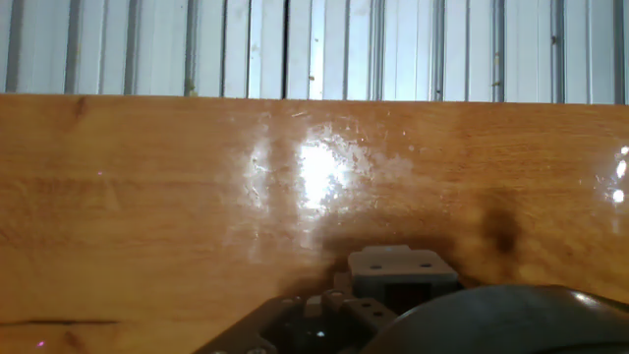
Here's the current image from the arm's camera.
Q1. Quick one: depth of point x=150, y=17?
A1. 12.3in

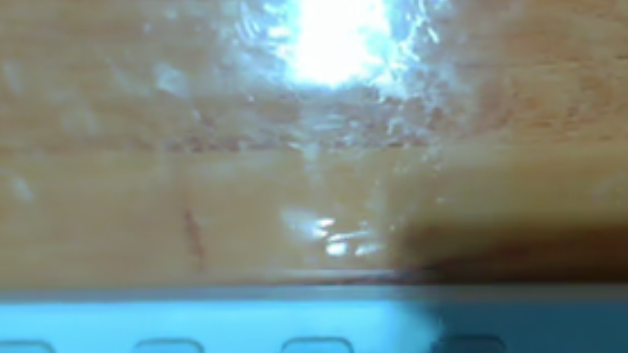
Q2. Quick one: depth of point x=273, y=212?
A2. 12.4in

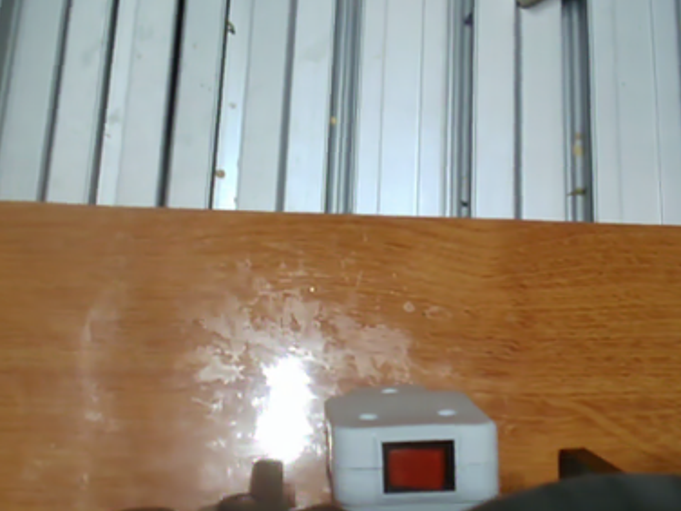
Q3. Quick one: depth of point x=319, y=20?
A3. 13.3in

